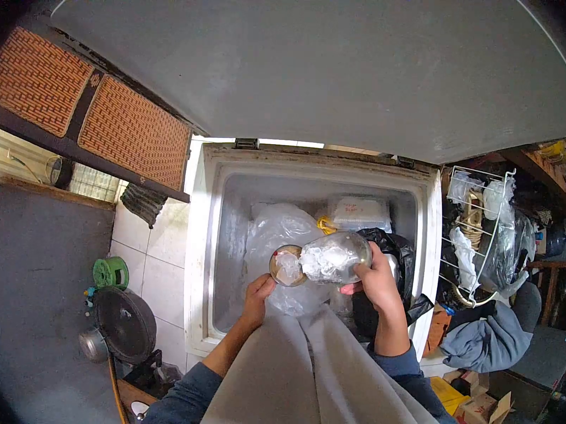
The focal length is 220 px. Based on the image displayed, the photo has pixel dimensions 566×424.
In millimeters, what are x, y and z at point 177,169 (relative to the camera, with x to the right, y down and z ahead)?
(-596, -241, 1108)

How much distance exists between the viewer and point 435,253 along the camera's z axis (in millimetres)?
385

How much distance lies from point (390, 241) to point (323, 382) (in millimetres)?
319

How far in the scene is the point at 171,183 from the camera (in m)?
1.062

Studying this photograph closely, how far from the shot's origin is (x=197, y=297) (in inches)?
15.43

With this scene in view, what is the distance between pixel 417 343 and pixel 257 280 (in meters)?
0.399

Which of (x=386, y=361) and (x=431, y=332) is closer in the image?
(x=386, y=361)

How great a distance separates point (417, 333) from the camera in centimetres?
36.1

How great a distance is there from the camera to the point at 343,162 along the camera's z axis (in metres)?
0.422

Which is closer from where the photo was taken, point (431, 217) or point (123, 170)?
point (431, 217)

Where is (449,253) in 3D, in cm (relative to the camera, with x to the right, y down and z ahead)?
(42.5, 10.3, 43.1)

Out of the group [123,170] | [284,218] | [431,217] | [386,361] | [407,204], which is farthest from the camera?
[123,170]

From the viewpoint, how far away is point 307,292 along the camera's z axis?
0.530m

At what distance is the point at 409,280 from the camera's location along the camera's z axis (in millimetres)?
389

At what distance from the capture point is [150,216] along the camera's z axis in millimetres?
1260

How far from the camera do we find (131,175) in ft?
2.324

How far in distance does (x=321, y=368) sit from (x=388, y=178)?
38.7cm

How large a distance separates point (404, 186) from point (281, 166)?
0.891 feet

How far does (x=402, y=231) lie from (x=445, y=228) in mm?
128

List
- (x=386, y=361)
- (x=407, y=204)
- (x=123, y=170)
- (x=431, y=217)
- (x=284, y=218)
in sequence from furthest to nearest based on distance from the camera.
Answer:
(x=123, y=170) > (x=284, y=218) > (x=407, y=204) > (x=431, y=217) > (x=386, y=361)

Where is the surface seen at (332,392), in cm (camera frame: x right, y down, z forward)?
(6.2, 22.9, 20.0)

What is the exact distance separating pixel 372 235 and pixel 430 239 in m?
0.137

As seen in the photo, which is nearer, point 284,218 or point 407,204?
point 407,204
